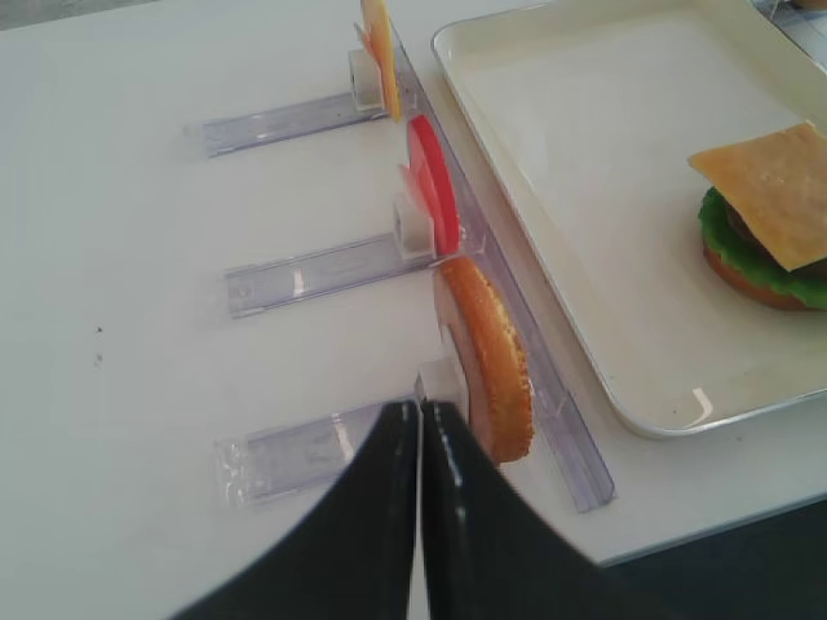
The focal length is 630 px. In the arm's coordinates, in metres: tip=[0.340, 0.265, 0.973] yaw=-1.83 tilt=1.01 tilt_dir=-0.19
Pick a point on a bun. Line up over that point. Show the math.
Bun: pixel (489, 357)
Spot straight below the gripper: (462, 616)
Offset right in the picture ≈ 0.019 m
Offset up in the picture ≈ 0.082 m
Picture right, in the arm's axes = (cos(yaw), sin(yaw)) = (cos(-1.83), sin(-1.83)) = (-0.256, -0.967)
Picture up, in the arm's axes = (-sin(yaw), cos(yaw)) = (0.967, -0.256)
Move = offset right · picture right + offset up · picture up = 0.019 · (-0.256, -0.967) + 0.082 · (0.967, -0.256) = (0.074, -0.039) m
Target = tip + move = (0.340, 0.265) + (0.074, -0.039) = (0.414, 0.226) m
Length of the move = √(0.074² + (-0.039)²) = 0.084 m
Lined up before the move (within 0.02 m)? 0.084 ≥ 0.02, so no
